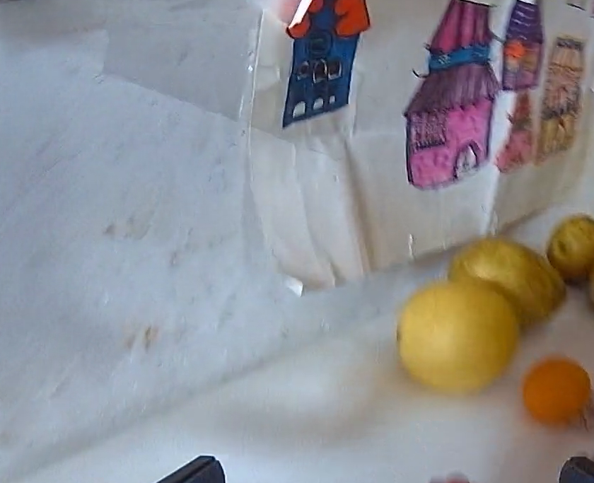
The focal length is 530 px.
When pixel x=245, y=132 and pixel x=384, y=265 are compared by camera distance, the farther is pixel x=384, y=265.
From the camera's viewpoint, the farther of pixel x=169, y=295 and pixel x=158, y=3 is pixel x=169, y=295.
The estimated depth of pixel x=125, y=384 from the camera is 21.3 centimeters.
The vector from pixel x=125, y=384 to pixel x=225, y=122 has a length of 11.6 centimeters.
Pixel x=158, y=3 and pixel x=410, y=11 sit about 12.4 centimeters from each other.
Relative to the camera, pixel x=225, y=122 sits at a depth of 20.6 centimeters.
The actual distance between pixel x=384, y=265 and pixel x=245, y=132 is close to 10.1 centimeters.
Pixel x=410, y=11 sits 23.5 centimeters from the camera.
